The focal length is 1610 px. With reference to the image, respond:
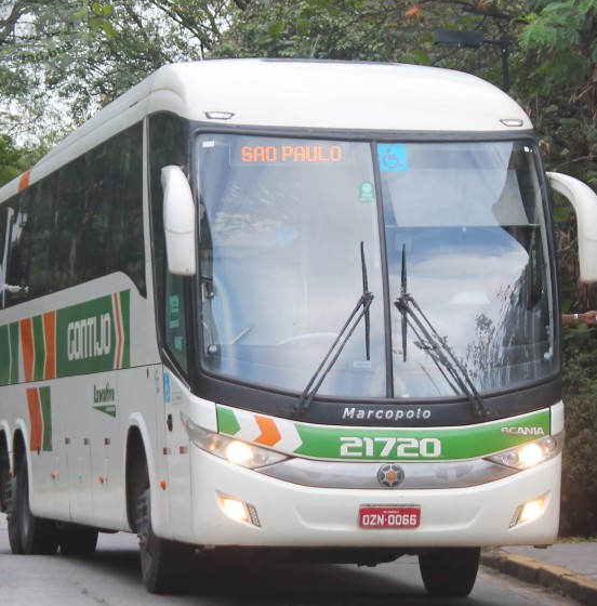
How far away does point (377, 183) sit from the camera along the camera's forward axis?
35.3ft

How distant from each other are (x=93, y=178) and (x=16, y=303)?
362 centimetres

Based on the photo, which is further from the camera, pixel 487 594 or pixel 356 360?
pixel 487 594

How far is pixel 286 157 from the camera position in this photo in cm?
1078

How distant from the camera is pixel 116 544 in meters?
19.6

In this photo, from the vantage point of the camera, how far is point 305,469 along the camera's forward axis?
10.0 m

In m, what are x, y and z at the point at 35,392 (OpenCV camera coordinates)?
(-2.60, 0.88, 15.94)

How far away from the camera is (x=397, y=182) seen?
10.8 m

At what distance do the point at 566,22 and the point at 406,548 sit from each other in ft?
25.0

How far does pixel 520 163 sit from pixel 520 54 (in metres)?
9.84

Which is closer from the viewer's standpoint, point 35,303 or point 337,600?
point 337,600

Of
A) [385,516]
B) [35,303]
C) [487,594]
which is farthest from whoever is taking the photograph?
[35,303]

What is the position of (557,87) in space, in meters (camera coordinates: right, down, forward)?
(3.17, -2.64, 19.78)

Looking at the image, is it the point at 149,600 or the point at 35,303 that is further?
the point at 35,303

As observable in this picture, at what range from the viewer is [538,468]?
1044 cm

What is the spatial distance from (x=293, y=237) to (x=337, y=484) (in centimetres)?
166

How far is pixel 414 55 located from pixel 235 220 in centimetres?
867

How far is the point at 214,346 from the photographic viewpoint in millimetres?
10325

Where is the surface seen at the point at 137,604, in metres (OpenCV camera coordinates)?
(-1.10, 2.06, 11.01)

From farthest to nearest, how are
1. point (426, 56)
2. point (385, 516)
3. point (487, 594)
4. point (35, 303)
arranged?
point (426, 56)
point (35, 303)
point (487, 594)
point (385, 516)

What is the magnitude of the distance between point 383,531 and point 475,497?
633mm

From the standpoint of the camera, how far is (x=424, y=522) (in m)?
10.1

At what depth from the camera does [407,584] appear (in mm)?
13214
